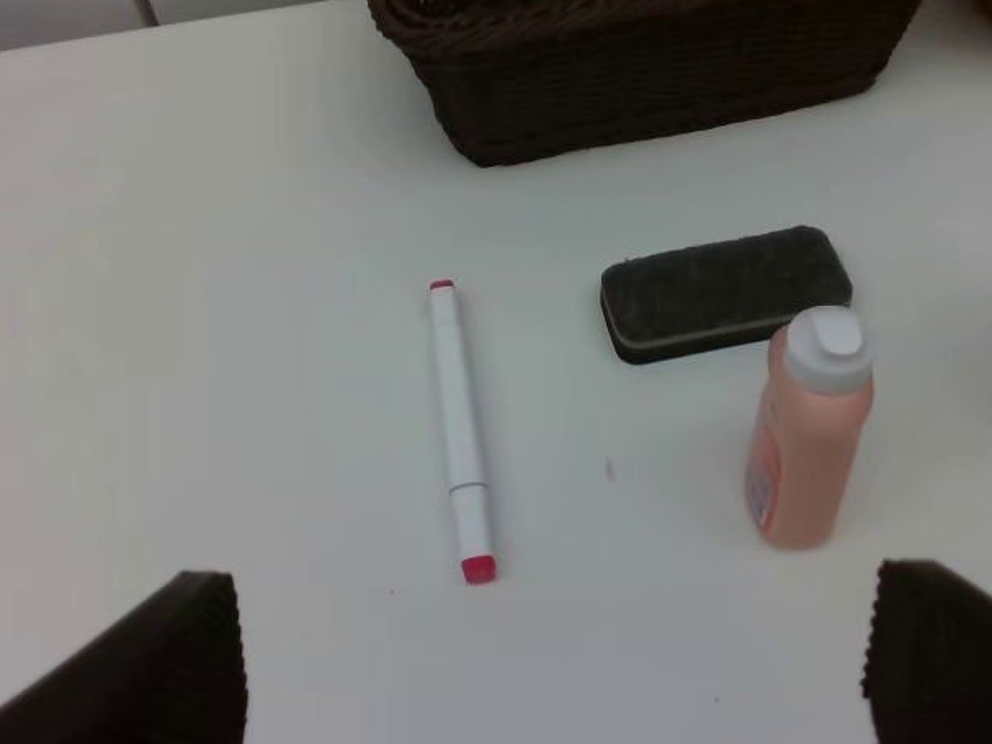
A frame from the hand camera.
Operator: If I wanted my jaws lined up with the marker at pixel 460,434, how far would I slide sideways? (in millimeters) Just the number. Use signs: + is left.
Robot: 29
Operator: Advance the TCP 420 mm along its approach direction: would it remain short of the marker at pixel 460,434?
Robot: no
